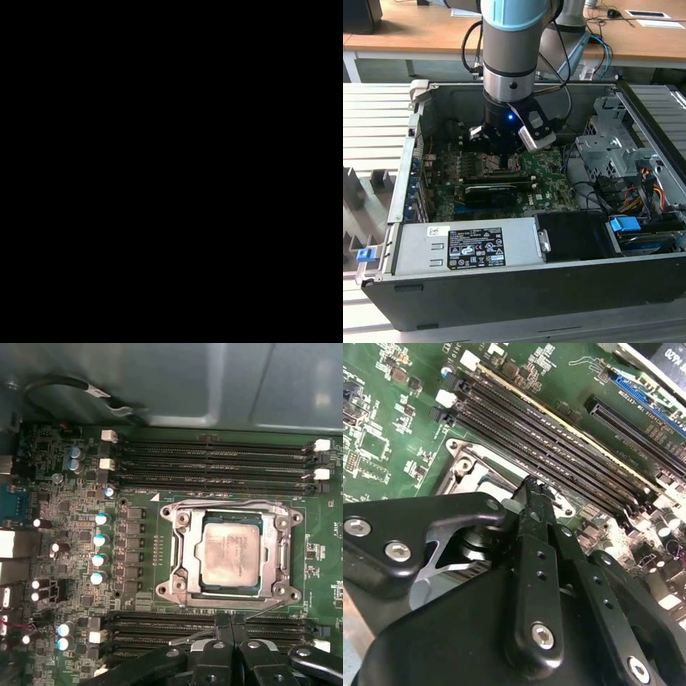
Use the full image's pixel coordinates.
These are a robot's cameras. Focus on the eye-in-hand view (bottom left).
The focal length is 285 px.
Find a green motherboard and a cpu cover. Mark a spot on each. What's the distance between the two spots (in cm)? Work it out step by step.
Green motherboard: at (342, 586), depth ≈ 20.2 cm
Cpu cover: at (232, 508), depth ≈ 20.5 cm
Offset in the image plane ≈ 9.7 cm
Depth offset = 20.5 - 20.2 = 0.3 cm
Distance = √(offset in the image plane² + depth offset²) = √(9.7² + 0.3²) = 9.7 cm
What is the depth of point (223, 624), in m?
0.142
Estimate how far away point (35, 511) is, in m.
0.204
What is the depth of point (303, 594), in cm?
20.2
